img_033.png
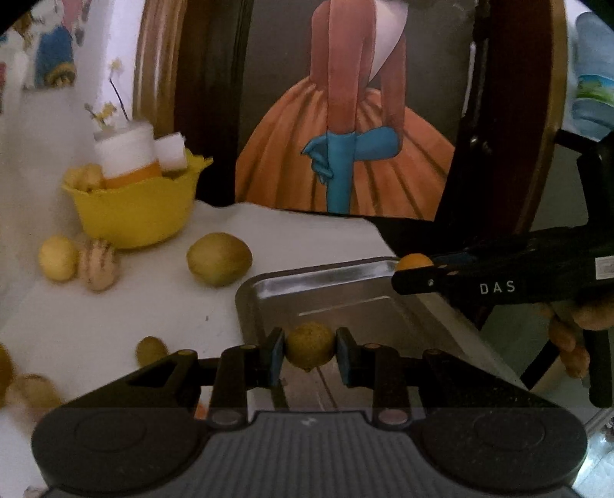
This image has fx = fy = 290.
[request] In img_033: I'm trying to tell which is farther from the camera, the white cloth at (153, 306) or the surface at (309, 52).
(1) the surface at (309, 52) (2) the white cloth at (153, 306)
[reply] 1
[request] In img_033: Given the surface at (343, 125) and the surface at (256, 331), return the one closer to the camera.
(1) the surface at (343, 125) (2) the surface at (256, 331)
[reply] 2
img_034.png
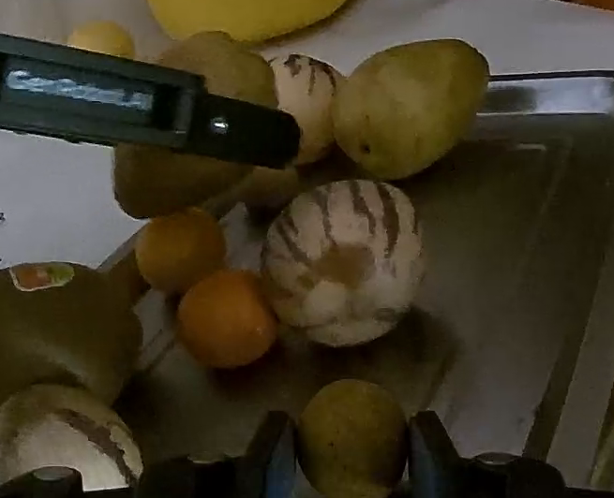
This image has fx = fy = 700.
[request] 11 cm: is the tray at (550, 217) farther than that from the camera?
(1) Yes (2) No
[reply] 1
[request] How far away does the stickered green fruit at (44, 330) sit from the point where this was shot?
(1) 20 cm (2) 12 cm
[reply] 1
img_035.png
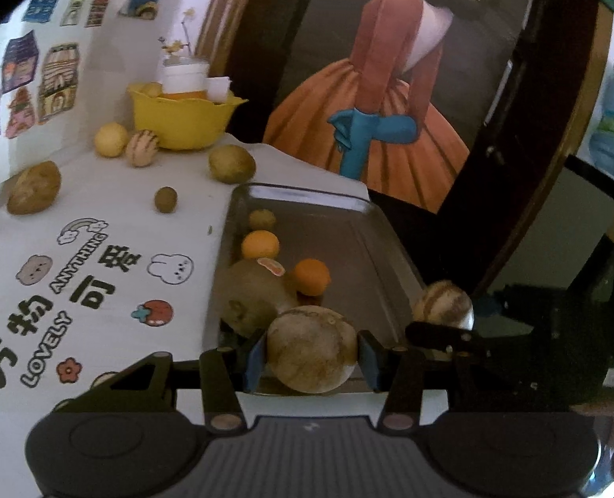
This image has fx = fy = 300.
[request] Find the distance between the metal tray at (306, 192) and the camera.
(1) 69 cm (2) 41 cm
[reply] 2
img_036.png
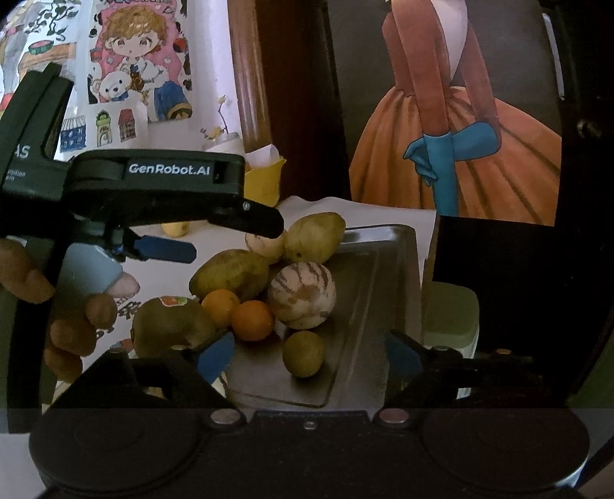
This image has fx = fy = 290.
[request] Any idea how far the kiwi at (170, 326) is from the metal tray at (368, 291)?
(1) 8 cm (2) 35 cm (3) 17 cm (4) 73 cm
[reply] 3
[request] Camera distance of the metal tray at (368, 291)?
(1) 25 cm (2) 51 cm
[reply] 1
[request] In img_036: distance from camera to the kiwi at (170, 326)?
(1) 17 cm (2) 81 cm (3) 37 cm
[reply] 1
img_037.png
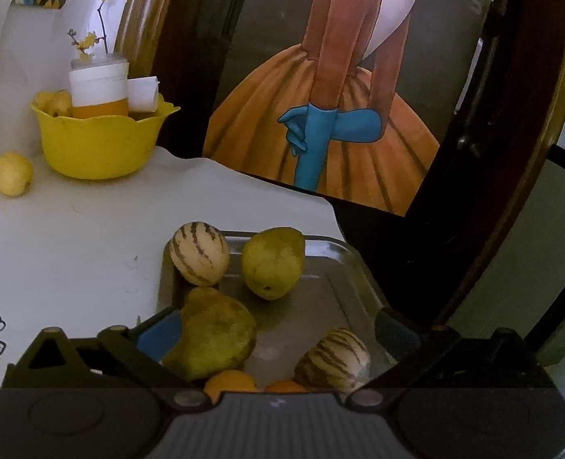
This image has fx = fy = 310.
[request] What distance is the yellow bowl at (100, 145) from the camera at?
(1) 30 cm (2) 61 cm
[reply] 1
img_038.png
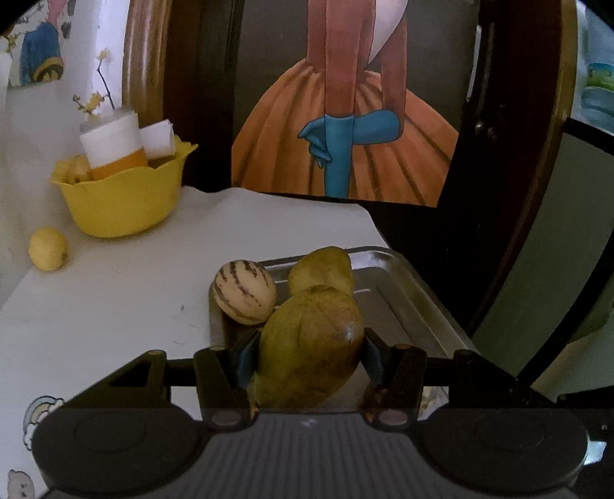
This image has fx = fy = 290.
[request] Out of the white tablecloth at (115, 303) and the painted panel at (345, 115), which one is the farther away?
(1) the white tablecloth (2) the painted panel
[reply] 2
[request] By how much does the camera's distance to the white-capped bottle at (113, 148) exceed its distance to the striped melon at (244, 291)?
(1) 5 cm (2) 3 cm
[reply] 1
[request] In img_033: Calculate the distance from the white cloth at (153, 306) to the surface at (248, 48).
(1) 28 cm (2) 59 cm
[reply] 2
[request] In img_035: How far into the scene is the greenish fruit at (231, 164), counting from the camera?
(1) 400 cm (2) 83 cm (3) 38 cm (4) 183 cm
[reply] 3
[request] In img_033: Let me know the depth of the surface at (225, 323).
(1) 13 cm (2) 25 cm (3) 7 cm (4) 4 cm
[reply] 2
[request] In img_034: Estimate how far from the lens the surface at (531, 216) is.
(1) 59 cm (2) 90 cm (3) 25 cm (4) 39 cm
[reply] 3
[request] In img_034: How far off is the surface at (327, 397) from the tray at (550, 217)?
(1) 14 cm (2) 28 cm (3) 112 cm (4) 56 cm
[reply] 1
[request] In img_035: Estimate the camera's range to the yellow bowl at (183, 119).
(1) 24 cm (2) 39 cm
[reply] 2
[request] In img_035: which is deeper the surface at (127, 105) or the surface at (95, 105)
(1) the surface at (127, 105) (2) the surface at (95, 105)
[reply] 1
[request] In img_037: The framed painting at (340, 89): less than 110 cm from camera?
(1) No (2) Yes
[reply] 2
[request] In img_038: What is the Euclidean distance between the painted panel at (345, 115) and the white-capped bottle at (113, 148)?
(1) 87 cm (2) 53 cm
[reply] 2
